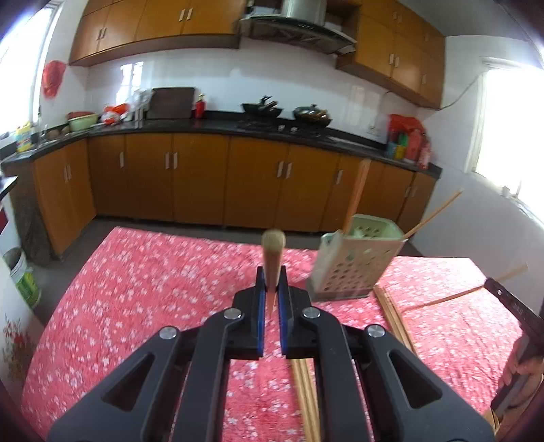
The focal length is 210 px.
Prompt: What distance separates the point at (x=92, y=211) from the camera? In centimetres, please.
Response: 125.5 cm

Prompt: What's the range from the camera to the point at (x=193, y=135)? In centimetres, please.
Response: 116.4 cm

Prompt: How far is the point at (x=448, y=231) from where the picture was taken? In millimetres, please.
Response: 1408 mm

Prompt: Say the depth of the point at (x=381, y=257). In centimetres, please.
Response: 30.1 cm

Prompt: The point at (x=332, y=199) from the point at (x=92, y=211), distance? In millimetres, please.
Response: 1959 mm

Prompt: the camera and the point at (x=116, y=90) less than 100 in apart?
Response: yes

